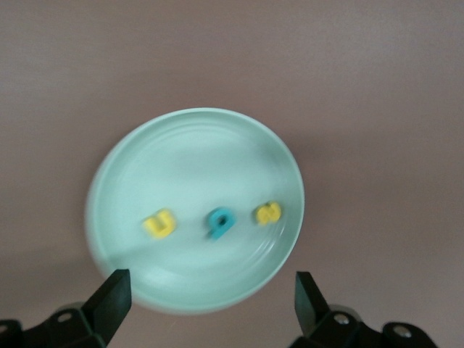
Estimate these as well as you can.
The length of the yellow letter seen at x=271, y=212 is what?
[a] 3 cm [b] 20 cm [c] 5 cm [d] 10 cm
[a] 3 cm
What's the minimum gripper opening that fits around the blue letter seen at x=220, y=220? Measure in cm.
3 cm.
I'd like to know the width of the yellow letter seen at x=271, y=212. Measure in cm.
2 cm.
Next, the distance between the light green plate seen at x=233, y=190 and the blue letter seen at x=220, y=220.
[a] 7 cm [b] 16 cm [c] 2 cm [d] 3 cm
[d] 3 cm
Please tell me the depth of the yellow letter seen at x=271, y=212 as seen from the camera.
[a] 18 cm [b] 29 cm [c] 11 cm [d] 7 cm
[b] 29 cm
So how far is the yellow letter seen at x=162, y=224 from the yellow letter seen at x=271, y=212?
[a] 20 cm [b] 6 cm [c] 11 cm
[c] 11 cm
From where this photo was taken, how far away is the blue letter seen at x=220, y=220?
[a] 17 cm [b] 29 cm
[b] 29 cm
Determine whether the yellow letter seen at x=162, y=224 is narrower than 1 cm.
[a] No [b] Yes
[a] No
